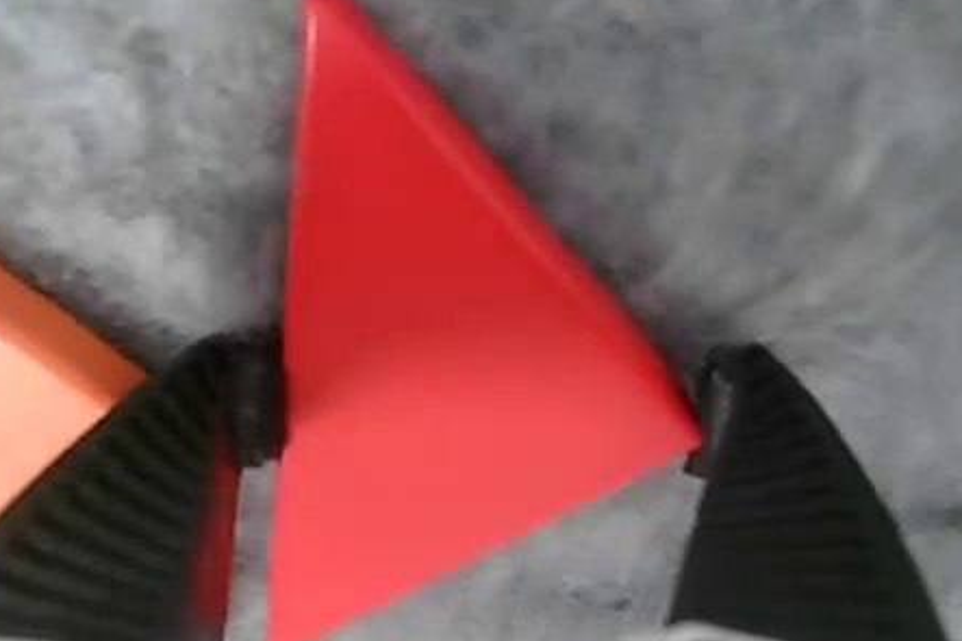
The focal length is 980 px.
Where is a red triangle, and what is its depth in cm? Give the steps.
Location: (478, 394)
Edge pixels: (287, 313), (641, 333)
Apparent size = √((641 − 287)² + (333 − 313)²) = 355 px
Real size ≈ 3.9 cm
Distance from the camera = focal length × real size ÷ apparent size = 980 × 3.9 ÷ 355 = 10.8 cm
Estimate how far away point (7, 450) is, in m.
0.118
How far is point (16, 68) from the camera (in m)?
0.103
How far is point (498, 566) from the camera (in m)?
0.141
